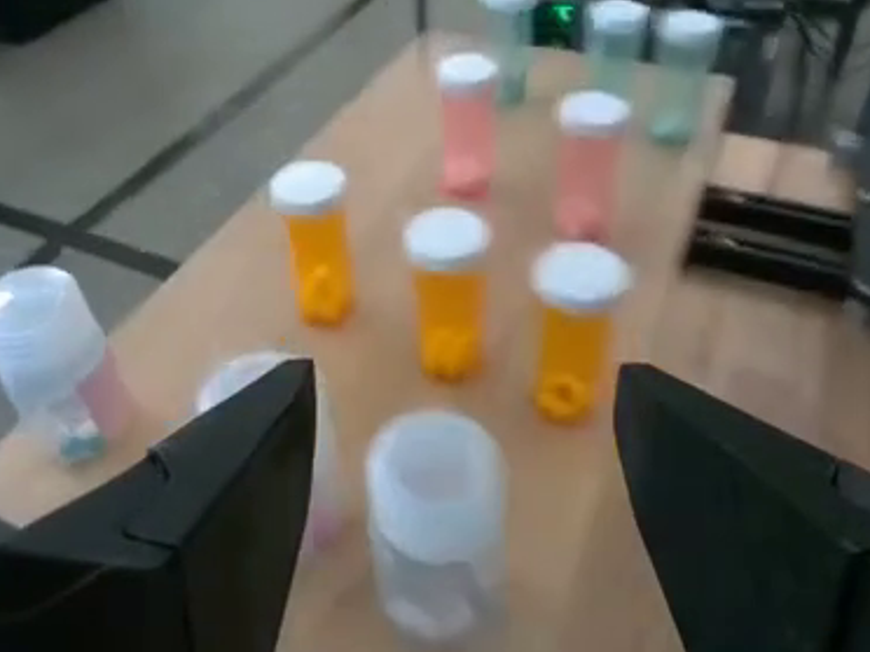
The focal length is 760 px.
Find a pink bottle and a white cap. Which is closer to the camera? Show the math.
Pink bottle: at (590, 111), depth ≈ 30.4 cm
White cap: at (581, 274), depth ≈ 22.9 cm
Comparison: 22.9 < 30.4
Answer: white cap
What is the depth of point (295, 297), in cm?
31.0
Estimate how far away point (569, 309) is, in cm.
22.7
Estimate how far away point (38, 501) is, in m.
0.249
